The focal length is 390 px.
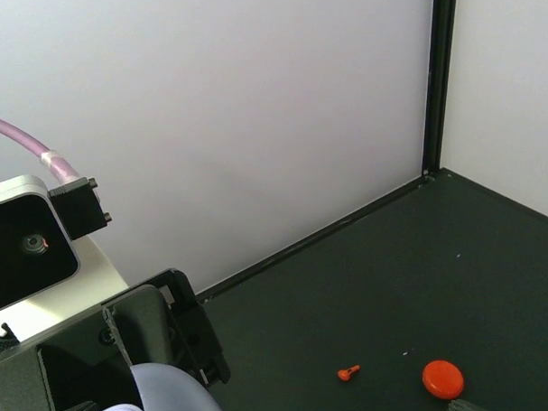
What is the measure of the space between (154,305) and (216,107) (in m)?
0.513

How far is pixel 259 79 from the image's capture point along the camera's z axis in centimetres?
64.6

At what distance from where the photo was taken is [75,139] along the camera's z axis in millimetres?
547

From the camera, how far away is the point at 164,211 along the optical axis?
2.204 feet

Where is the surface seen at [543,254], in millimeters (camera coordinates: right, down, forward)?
(460, 83, 674)

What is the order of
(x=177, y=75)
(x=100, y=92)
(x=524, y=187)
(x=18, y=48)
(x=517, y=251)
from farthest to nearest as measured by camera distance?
(x=524, y=187) > (x=517, y=251) > (x=177, y=75) > (x=100, y=92) > (x=18, y=48)

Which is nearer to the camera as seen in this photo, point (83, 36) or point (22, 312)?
point (22, 312)

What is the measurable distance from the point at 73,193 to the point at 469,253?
0.697m

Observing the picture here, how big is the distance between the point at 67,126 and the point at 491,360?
0.671 m

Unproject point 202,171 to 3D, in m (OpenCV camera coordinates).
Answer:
(-0.124, -0.059, 0.673)

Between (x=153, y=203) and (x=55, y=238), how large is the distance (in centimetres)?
51.4

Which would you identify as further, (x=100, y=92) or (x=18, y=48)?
(x=100, y=92)

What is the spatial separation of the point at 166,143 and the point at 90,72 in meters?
0.149

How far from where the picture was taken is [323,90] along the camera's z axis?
72.0cm

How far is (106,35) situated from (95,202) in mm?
428

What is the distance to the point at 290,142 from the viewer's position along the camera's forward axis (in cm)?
73.6

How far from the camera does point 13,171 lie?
0.524 metres

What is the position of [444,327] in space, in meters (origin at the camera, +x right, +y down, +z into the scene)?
(0.257, 0.184, 0.594)

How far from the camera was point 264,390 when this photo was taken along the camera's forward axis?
0.557m

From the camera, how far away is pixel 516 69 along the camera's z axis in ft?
2.287

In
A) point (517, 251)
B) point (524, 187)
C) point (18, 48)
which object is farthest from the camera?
point (524, 187)

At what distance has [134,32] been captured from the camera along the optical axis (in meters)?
0.521

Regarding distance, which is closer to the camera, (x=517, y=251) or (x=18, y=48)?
(x=18, y=48)
